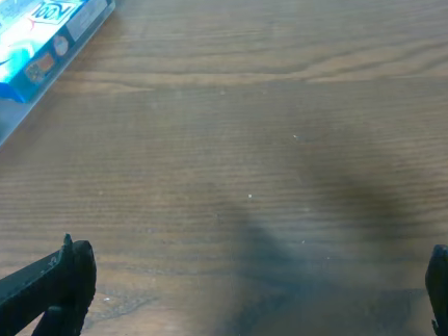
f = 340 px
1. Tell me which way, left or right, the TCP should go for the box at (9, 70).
left
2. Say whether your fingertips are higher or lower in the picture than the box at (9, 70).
lower
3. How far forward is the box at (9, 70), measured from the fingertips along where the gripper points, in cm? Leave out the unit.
21.5
